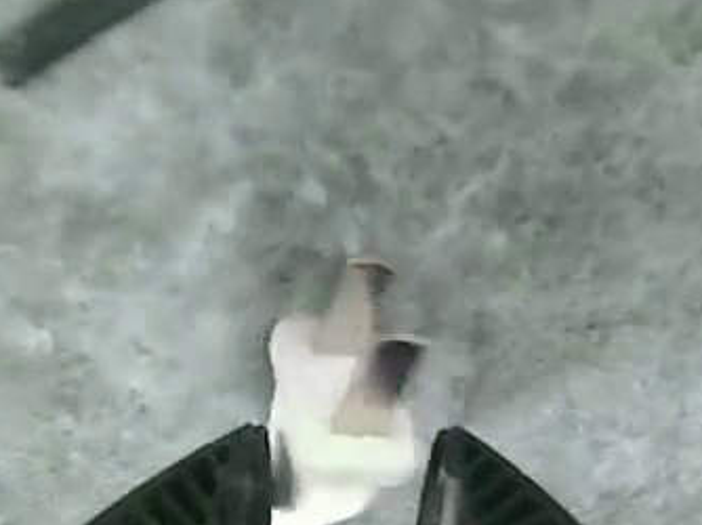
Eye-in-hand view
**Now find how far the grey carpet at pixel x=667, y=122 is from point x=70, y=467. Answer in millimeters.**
90 mm

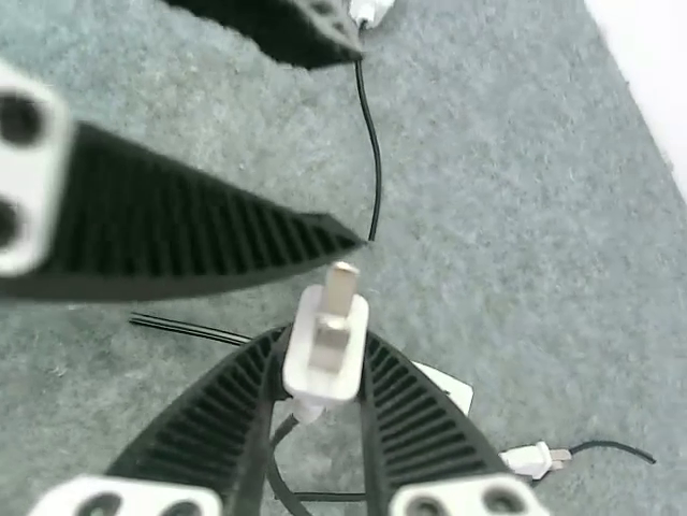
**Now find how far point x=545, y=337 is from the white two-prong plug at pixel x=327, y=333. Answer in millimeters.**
266 mm

